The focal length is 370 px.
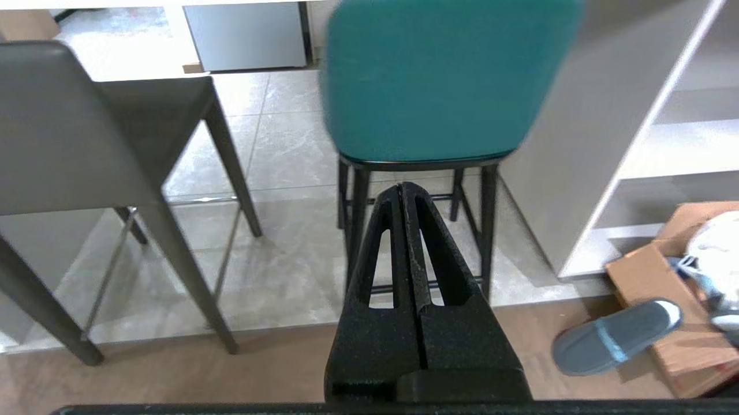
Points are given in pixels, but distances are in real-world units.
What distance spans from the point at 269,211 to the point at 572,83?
1.057 metres

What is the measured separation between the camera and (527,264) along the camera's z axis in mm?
1203

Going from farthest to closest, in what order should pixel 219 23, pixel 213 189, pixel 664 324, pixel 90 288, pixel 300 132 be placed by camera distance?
pixel 219 23 → pixel 300 132 → pixel 213 189 → pixel 90 288 → pixel 664 324

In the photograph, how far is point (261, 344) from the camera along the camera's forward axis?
101.9 centimetres

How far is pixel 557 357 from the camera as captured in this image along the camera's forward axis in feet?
3.167

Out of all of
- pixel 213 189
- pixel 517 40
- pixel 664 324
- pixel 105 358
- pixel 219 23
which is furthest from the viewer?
pixel 219 23

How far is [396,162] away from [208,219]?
95.9cm

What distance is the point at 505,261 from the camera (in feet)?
3.988

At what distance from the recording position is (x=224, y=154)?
40.61 inches

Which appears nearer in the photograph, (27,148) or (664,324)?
(27,148)

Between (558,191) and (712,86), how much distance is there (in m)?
0.566

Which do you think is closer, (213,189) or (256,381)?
(256,381)

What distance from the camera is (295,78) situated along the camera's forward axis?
7.304 feet

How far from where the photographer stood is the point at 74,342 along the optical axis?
2.937ft

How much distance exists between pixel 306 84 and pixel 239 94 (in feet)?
1.247

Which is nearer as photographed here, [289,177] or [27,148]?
[27,148]

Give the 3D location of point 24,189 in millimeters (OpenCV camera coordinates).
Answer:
(-546, -27, 581)

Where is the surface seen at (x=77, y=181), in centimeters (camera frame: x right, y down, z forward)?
(-46.2, -4.0, 58.0)

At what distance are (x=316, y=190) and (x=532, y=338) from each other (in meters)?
0.919

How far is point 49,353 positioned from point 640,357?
159.4 cm

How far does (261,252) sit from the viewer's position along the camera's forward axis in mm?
1260

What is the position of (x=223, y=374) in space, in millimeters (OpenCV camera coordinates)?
(-386, 437, 961)

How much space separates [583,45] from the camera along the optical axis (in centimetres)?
85.5
